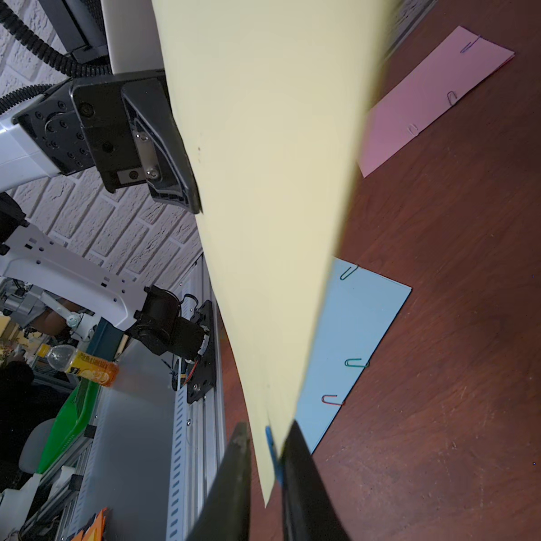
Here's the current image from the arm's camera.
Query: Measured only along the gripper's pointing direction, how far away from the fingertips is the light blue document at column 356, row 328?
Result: Close to 21.2cm.
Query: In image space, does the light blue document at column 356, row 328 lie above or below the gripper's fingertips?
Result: In the picture, the light blue document at column 356, row 328 is above the gripper's fingertips.
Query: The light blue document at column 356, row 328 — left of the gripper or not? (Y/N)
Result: N.
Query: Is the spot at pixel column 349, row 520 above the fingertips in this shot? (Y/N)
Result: N.
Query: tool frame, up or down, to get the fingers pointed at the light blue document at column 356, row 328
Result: Move down.
